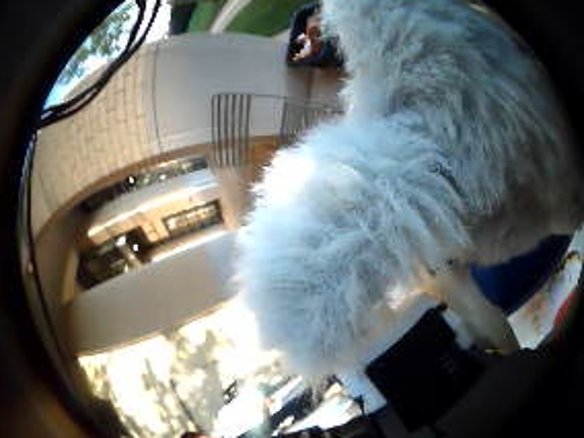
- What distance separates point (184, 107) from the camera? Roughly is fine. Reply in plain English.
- Point (184, 107) sits about 74 cm away.
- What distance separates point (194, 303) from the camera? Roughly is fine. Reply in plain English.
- Point (194, 303) sits about 263 cm away.
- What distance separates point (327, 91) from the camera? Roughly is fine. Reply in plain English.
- Point (327, 91) sits about 100 cm away.
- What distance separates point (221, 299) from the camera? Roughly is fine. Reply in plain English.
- Point (221, 299) sits about 282 cm away.
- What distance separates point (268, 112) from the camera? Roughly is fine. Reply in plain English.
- Point (268, 112) sits about 107 cm away.
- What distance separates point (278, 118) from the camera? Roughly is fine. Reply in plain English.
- Point (278, 118) sits about 114 cm away.
